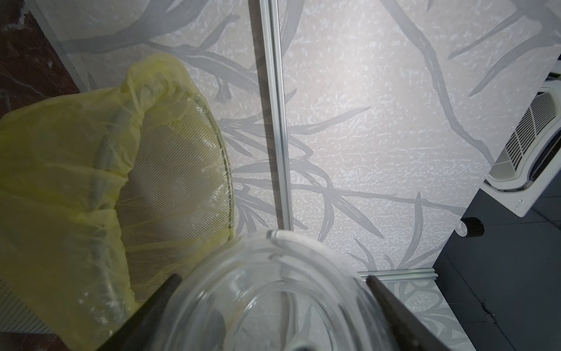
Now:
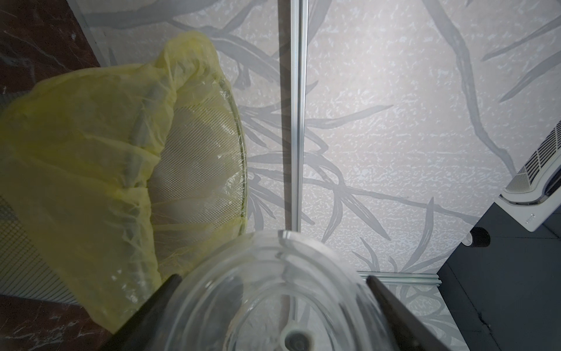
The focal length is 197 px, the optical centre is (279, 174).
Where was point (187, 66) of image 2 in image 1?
[155, 88]
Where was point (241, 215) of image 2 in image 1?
[229, 227]
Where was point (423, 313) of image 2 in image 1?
[422, 308]
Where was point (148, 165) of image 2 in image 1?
[113, 187]
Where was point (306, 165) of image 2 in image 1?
[293, 171]
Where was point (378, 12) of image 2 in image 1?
[346, 21]
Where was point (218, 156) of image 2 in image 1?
[202, 170]
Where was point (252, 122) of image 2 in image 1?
[236, 133]
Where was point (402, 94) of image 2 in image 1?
[378, 96]
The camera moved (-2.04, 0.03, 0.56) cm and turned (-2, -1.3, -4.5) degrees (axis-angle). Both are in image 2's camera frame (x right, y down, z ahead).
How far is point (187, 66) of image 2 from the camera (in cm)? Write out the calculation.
Same point in image 1: (155, 88)
Lens distortion: small, but non-square pixels can throw off triangulation
Depth by eye ≈ 16.3 cm
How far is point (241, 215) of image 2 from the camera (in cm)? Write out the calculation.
Same point in image 1: (229, 227)
Lens distortion: small
Corrected for the turn = (229, 227) rotated by (2, 1.3, 4.5) degrees = (230, 216)
Disparity in x = 230 − 241 = -11 px
Pixels from centre = 230 − 279 = -49 px
Depth = (focal length × move right − pixels from centre × move ahead) / disparity = (197 × (-2.04) − (-49) × 0.56) / (-11) = (-401.88 − (-27.44)) / (-11) = -374.44 / (-11) = 34.0 cm
